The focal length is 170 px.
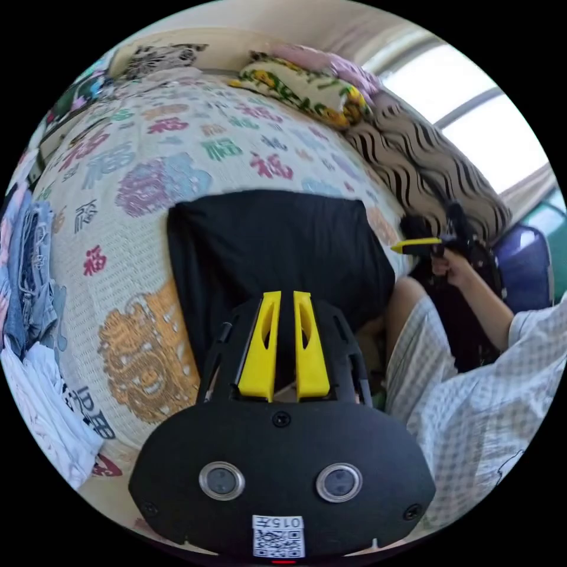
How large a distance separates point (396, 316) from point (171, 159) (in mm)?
798

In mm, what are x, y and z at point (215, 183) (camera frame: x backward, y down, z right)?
(-293, -223, -146)

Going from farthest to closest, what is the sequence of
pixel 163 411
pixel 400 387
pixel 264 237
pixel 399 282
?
pixel 399 282, pixel 400 387, pixel 264 237, pixel 163 411

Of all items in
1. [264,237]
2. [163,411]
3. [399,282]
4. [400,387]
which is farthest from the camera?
[399,282]

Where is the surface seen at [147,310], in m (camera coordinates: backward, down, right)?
(-0.193, 0.032, -0.202)

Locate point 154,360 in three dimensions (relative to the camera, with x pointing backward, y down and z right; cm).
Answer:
(-17.6, 10.1, -18.3)

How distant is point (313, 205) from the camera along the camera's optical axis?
352 millimetres

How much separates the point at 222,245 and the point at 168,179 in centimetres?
21.6

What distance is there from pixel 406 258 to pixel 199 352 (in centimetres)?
77.2

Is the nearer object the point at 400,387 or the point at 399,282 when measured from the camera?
the point at 400,387

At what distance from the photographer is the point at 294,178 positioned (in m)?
0.40

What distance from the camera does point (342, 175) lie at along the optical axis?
54.5 cm

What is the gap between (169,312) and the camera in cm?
20.8

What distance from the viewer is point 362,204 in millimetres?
474

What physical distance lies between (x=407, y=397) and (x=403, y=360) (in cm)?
11.3

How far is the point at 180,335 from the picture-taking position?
0.676 ft

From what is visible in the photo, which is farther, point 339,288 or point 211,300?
point 339,288

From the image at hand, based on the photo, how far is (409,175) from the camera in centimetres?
71.0

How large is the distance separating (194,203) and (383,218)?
0.68m

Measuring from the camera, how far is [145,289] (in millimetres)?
198

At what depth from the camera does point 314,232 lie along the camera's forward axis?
33.2 centimetres

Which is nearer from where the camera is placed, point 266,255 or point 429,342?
point 266,255

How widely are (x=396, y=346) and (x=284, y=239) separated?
46.3cm
